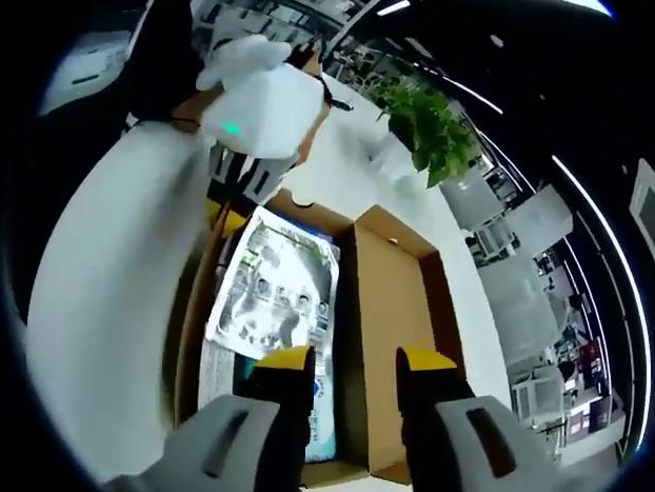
### How far into the scene is the spot at pixel <458, 128>, counting from the camera?
1. 2415 millimeters
2. 503 millimeters
3. 230 millimeters
4. 1102 millimeters
2

### What's the distance to the spot at pixel <362, 379> from the camera position?
1. 333 millimeters
2. 636 millimeters
3. 175 millimeters
3

### Seen from the camera, which is farther off, the spot at pixel <483, 260> or the spot at pixel <443, 301>?
1. the spot at pixel <483, 260>
2. the spot at pixel <443, 301>
1

### What depth does the camera see the spot at pixel <472, 241> at?
1. 1546 millimeters
2. 2743 millimeters
3. 871 millimeters
2

### Along the viewing direction, how far away is the spot at pixel <432, 331>?
1. 585 millimeters
2. 283 millimeters
3. 1209 millimeters
4. 137 millimeters
2

### Work out how far the spot at pixel <356, 183> is from the camera's viewpoint.
1. 350 millimeters
2. 546 millimeters
3. 225 millimeters
2

